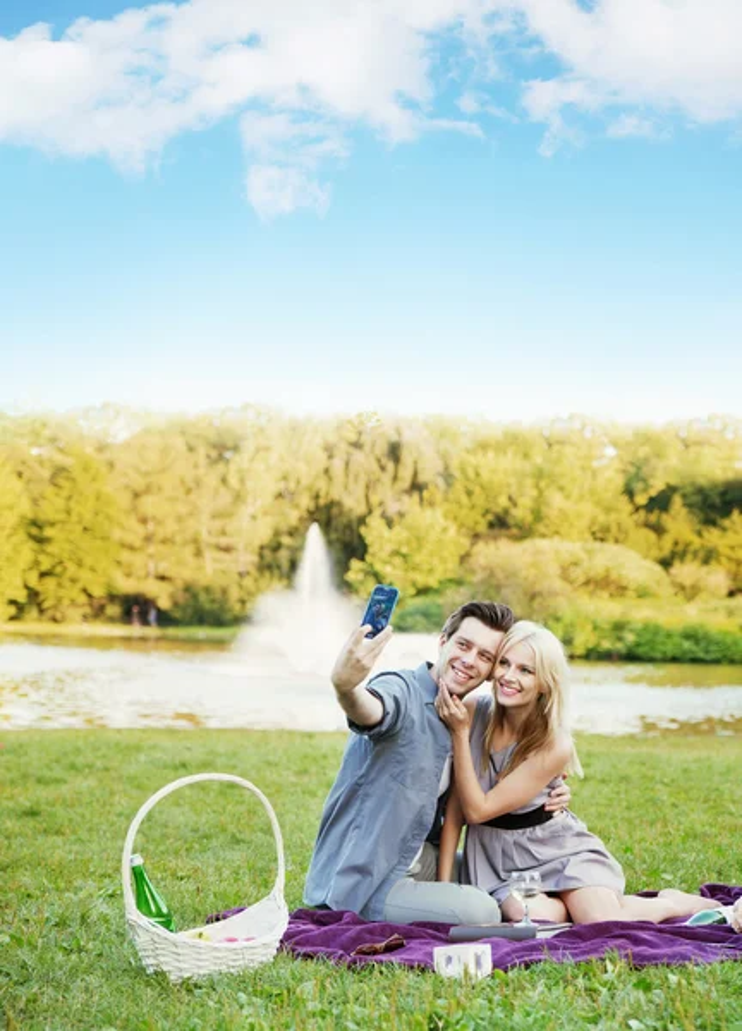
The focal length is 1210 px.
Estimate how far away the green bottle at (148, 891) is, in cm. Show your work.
Edges: (131, 855), (172, 931)
Physical span ≈ 28.6 cm
Apparent span = √((172 - 131)² + (931 - 855)²) = 86 px
Depth = focal length · physical span / apparent span = 1210 · 28.6 / 86 = 402.4 cm
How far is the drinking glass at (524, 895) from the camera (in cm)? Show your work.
Edges: (525, 871), (525, 926)
Physical span ≈ 19.3 cm
Apparent span = 926 - 871 = 55 px
Depth = focal length · physical span / apparent span = 1210 · 19.3 / 55 = 424.6 cm
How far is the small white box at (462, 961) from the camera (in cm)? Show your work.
Edges: (432, 961), (492, 961)
Physical span ≈ 18.5 cm
Apparent span = 492 - 432 = 60 px
Depth = focal length · physical span / apparent span = 1210 · 18.5 / 60 = 373.1 cm
